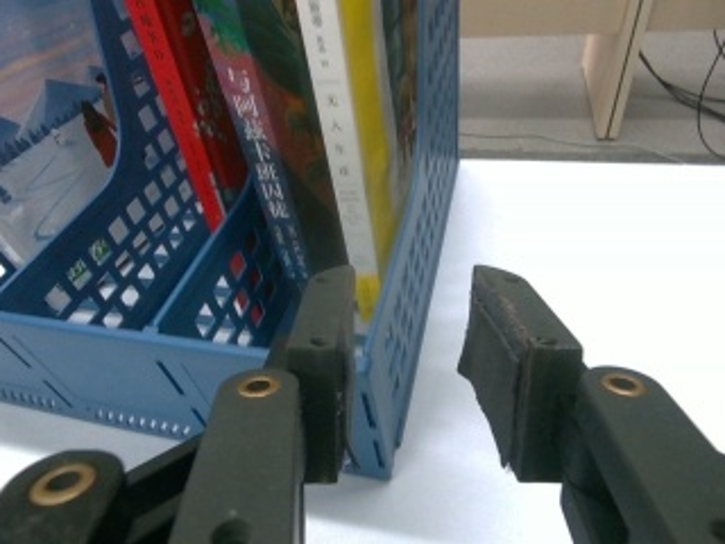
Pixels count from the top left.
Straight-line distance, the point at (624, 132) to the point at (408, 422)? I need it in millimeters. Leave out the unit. 1641
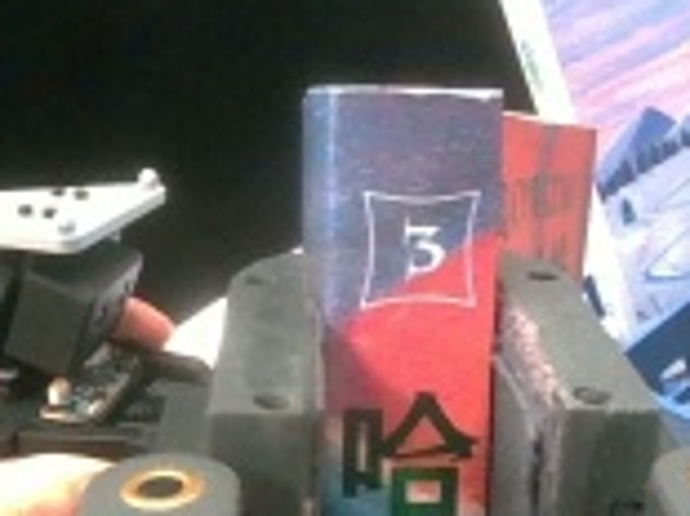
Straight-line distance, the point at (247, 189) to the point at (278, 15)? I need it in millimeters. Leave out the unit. 273
